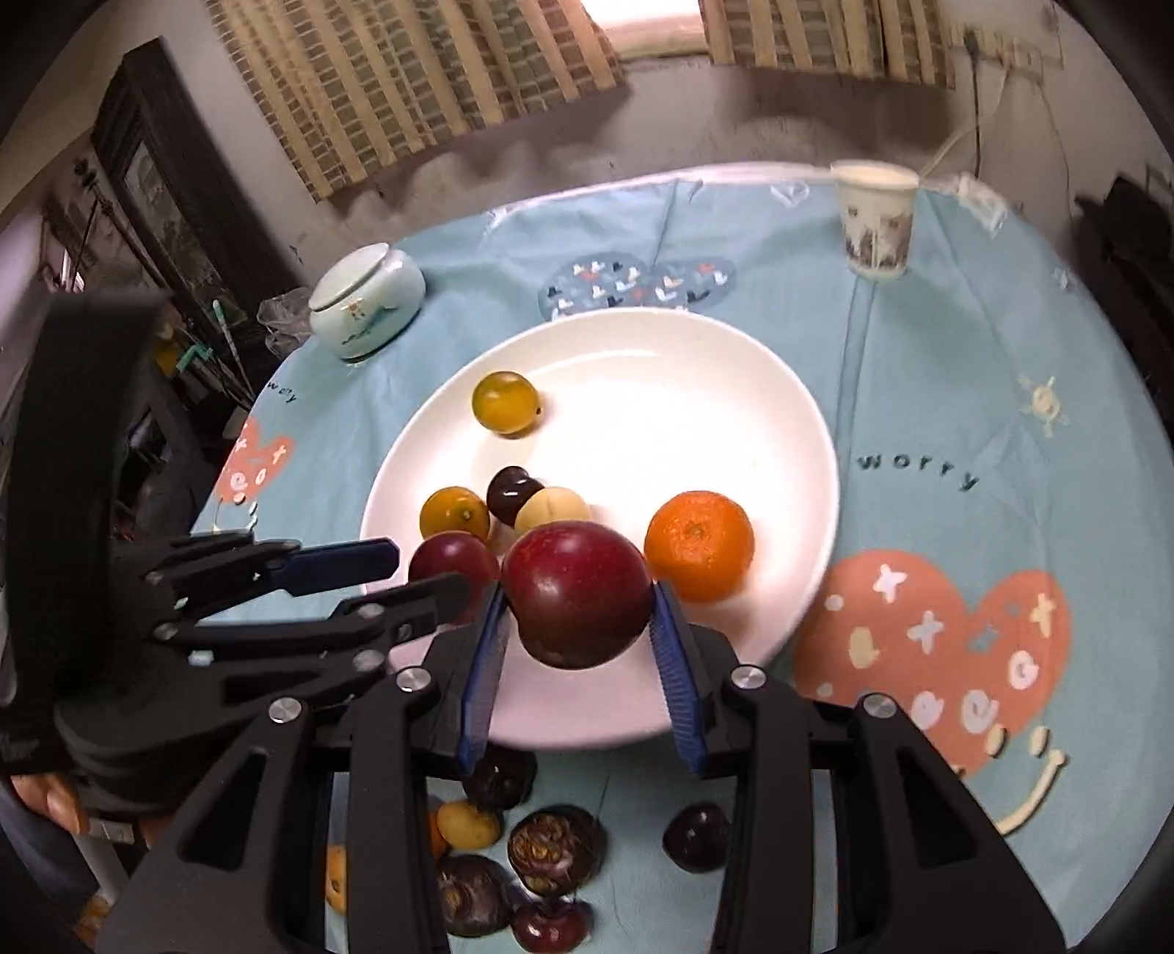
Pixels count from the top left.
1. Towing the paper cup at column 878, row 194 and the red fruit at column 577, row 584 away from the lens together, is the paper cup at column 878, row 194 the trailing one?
no
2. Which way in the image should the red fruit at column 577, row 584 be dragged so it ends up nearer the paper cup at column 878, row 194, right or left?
right
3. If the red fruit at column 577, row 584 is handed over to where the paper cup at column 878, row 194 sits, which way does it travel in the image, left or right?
right
